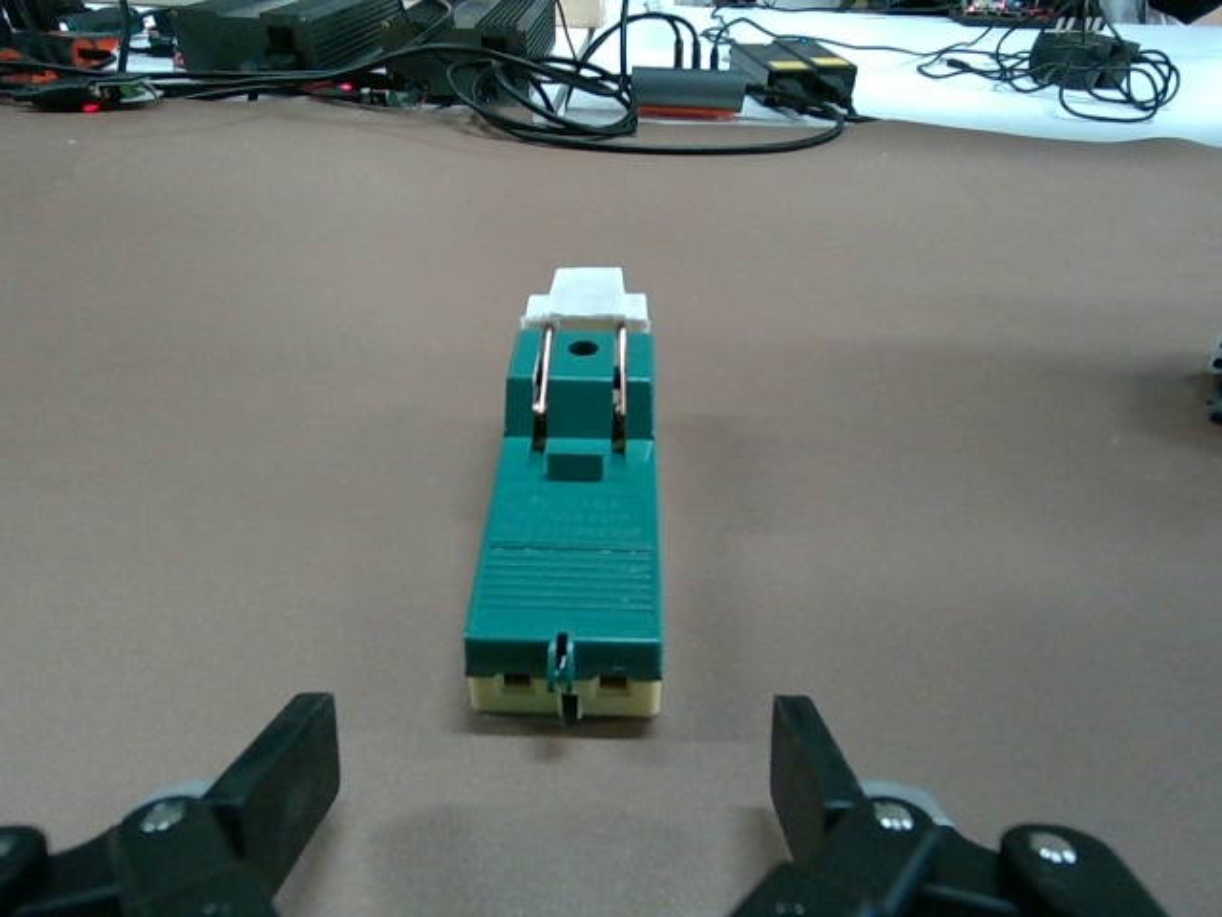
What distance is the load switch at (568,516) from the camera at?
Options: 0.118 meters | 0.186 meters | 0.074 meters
0.186 meters

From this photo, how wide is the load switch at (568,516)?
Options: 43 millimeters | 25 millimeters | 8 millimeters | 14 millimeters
43 millimeters

